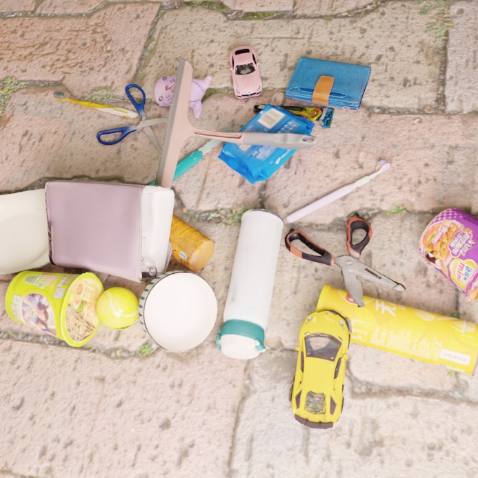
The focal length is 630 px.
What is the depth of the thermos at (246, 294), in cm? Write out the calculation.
Opposite edges: (261, 210), (237, 359)
Physical span across the view ≈ 22.5 cm
Span in pixels = √((261 − 237)² + (359 − 210)²) = 151 px
Depth = focal length × physical span ÷ span in pixels = 630 × 22.5 ÷ 151 = 93.9 cm
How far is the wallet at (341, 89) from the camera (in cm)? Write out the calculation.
Opposite edges: (290, 78), (365, 89)
Physical span across the view ≈ 13.5 cm
Span in pixels = √((365 − 290)² + (89 − 78)²) = 76 px
Depth = focal length × physical span ÷ span in pixels = 630 × 13.5 ÷ 76 = 111.9 cm
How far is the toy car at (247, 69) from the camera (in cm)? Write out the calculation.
Opposite edges: (241, 46), (249, 98)
Physical span across the view ≈ 9.8 cm
Span in pixels = √((249 − 241)² + (98 − 46)²) = 53 px
Depth = focal length × physical span ÷ span in pixels = 630 × 9.8 ÷ 53 = 116.5 cm
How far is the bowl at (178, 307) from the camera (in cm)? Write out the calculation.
Opposite edges: (178, 271), (178, 352)
Physical span across the view ≈ 12.0 cm
Span in pixels = 352 − 271 = 81 px
Depth = focal length × physical span ÷ span in pixels = 630 × 12.0 ÷ 81 = 93.3 cm
